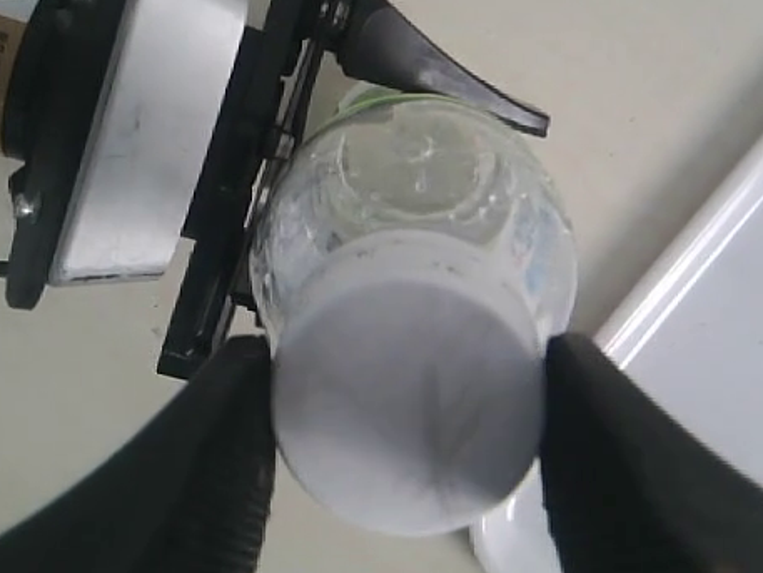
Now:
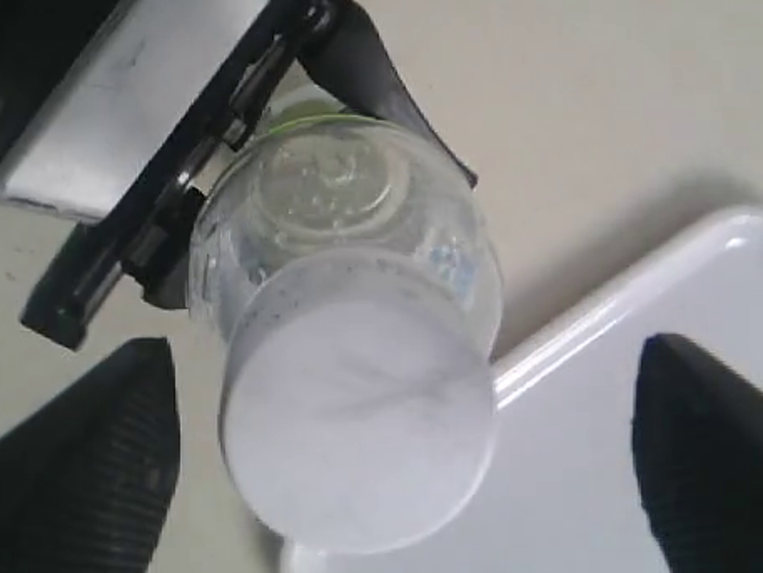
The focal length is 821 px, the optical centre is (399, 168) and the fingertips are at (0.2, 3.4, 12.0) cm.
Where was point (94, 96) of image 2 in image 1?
[114, 166]
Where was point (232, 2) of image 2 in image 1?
[209, 39]
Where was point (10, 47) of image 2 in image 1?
[38, 141]
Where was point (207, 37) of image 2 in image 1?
[197, 78]
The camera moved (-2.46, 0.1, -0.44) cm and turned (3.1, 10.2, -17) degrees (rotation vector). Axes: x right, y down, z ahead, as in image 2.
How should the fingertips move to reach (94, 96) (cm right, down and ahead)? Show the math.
In image 1: (114, 166)
Lens distortion: small
Corrected for the turn = (114, 166) rotated by (-3.1, -10.2, 17) degrees = (-52, 99)
Shift in x = -52 - 94 = -146 px
Pixels from centre = -52 - 399 = -451 px
Depth = (focal length · move right - pixels from centre · move ahead) / shift = (821 · (-2.46) - (-451) · (-0.44)) / (-146) = (-2019.66 - 198.44) / (-146) = -2218.1 / (-146) = 15.2 cm
Right of the camera = (x - centre x) · depth / focal length = (94 - 399) · 15.2 / 821 = -5.6 cm
Down from the camera = (y - centre y) · depth / focal length = (96 - 168) · 15.2 / 821 = -1.3 cm
Offset = (right, down, depth) - fingertips = (-5.6, -1.3, 15.2) - (0.2, 3.4, 12.0) = (-5.8, -4.7, 3.2) cm
Would the fingertips close on that exact spot? no
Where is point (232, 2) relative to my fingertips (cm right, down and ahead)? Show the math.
In image 1: (209, 39)
Lens distortion: small
Corrected for the turn = (209, 39) rotated by (-3.1, -10.2, 17) degrees = (94, 4)
Shift in x = 94 - 232 = -138 px
Pixels from centre = 94 - 399 = -305 px
Depth = (focal length · move right - pixels from centre · move ahead) / shift = (821 · (-2.46) - (-305) · (-0.44)) / (-138) = (-2019.66 - 134.2) / (-138) = -2153.86 / (-138) = 15.6 cm
Right of the camera = (x - centre x) · depth / focal length = (232 - 399) · 15.6 / 821 = -3.2 cm
Down from the camera = (y - centre y) · depth / focal length = (2 - 168) · 15.6 / 821 = -3.2 cm
Offset = (right, down, depth) - fingertips = (-3.2, -3.2, 15.6) - (0.2, 3.4, 12.0) = (-3.4, -6.6, 3.6) cm
Would the fingertips close on that exact spot? no
